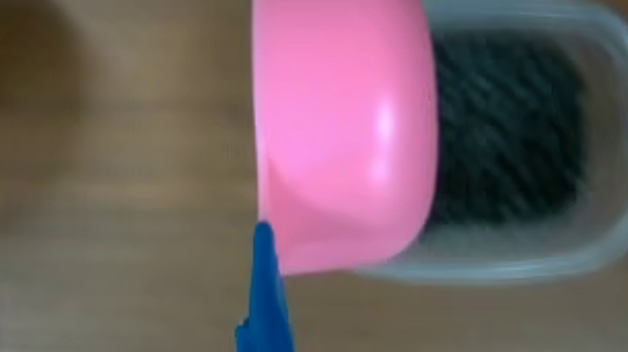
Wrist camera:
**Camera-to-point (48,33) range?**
34.6 centimetres

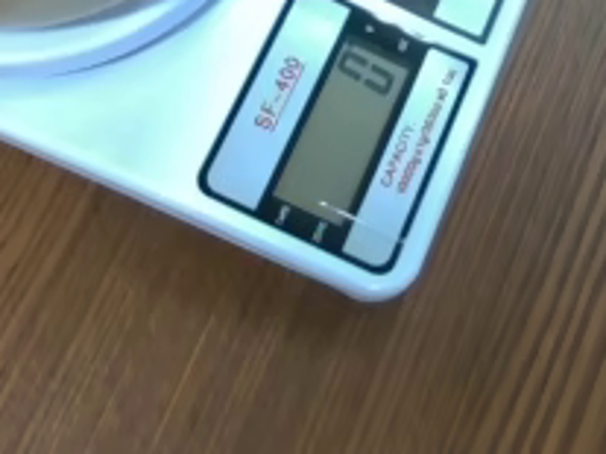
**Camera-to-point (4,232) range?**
26.6 centimetres

